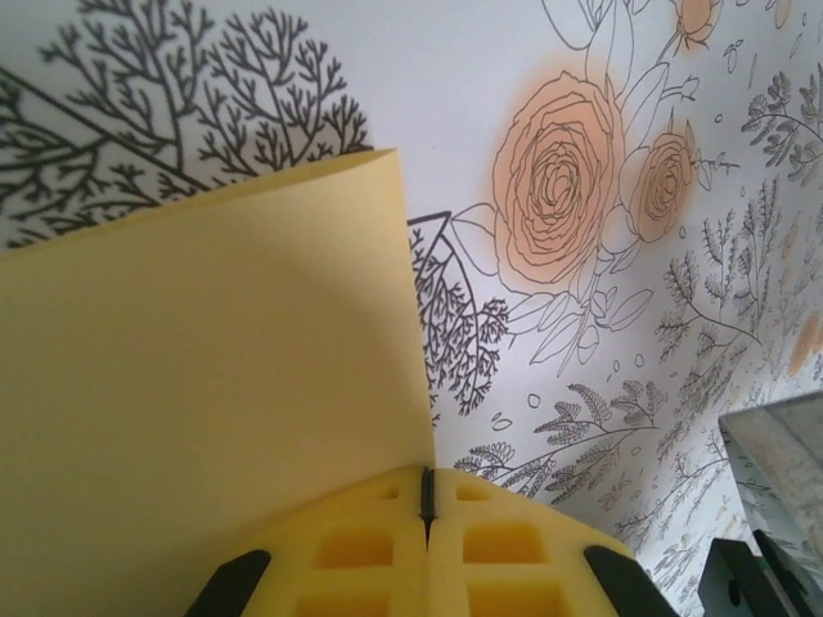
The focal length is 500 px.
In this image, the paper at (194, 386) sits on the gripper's left.
